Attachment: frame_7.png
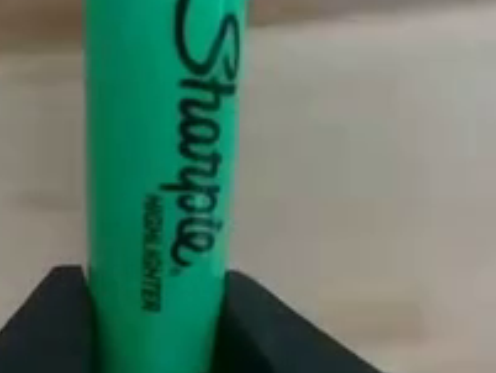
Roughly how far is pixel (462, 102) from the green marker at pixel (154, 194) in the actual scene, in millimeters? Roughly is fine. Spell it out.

Seventy-two millimetres.

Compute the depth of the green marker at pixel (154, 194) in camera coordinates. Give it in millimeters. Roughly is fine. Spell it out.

Eighty-three millimetres.

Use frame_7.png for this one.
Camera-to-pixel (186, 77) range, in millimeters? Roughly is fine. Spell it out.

Seventy-nine millimetres.

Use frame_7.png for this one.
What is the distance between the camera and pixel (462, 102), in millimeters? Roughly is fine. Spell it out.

One hundred thirty-eight millimetres.

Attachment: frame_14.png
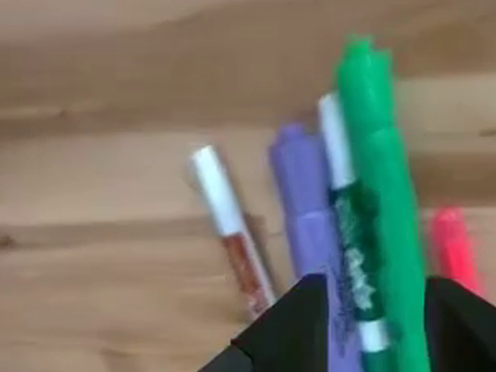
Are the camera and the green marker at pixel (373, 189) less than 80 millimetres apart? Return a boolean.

False

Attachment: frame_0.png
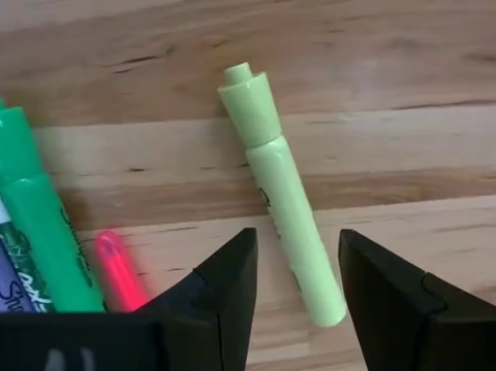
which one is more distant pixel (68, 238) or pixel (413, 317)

Pixel (68, 238).

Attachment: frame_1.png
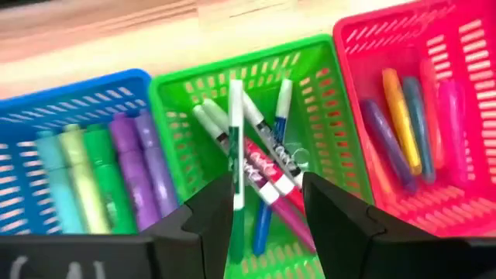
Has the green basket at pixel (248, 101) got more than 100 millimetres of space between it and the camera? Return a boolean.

True

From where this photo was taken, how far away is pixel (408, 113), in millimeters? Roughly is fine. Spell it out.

Two hundred one millimetres.

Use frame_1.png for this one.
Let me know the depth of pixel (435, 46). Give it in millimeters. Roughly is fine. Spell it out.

One hundred ninety-six millimetres.

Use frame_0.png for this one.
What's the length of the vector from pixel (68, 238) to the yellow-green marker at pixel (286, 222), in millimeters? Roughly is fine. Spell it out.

Eighty-six millimetres.

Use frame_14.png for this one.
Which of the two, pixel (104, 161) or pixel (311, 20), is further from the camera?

Pixel (104, 161).

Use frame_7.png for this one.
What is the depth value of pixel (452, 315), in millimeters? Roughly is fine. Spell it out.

One hundred fifty-three millimetres.

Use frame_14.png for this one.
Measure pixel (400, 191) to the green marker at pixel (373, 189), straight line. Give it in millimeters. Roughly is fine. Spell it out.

Nine millimetres.

